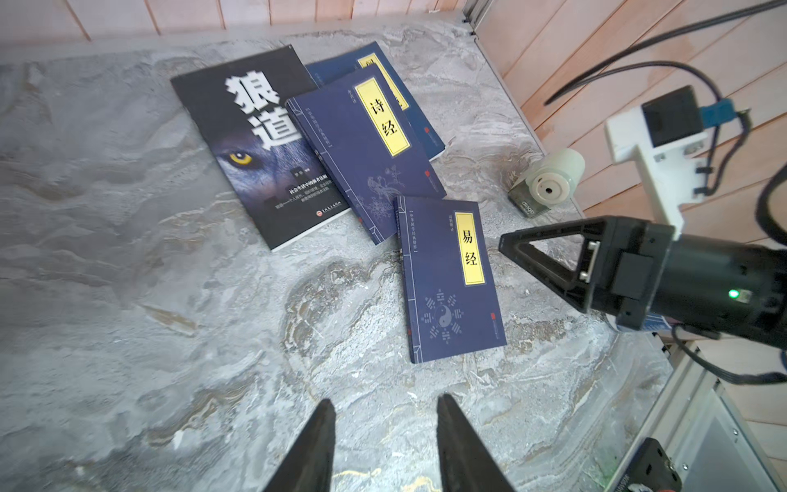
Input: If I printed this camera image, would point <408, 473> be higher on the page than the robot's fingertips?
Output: No.
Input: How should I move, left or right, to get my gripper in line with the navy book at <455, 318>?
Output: Right.
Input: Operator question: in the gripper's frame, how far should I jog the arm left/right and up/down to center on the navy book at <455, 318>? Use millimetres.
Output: Right by 82 mm, down by 128 mm.
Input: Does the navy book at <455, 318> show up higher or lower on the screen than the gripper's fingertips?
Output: Higher.
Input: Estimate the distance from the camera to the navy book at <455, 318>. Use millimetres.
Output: About 330 mm.
